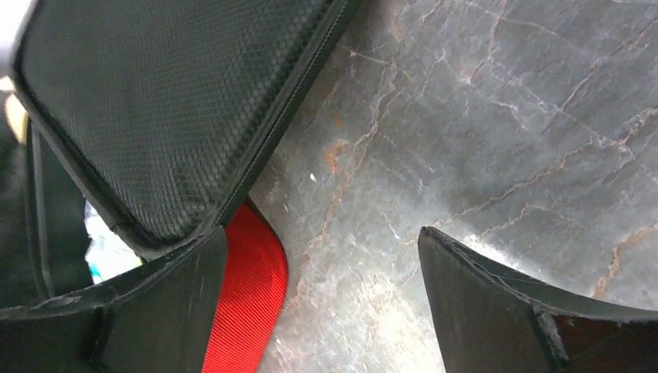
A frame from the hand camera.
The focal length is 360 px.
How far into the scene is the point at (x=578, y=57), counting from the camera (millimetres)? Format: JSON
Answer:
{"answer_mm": 126}
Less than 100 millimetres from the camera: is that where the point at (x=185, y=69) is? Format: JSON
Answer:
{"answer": false}
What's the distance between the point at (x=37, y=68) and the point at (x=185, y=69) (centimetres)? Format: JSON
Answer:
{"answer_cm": 15}
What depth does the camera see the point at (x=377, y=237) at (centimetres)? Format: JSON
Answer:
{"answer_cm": 19}
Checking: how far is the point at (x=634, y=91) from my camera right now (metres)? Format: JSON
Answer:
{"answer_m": 0.12}
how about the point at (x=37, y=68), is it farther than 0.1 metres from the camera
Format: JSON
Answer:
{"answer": true}
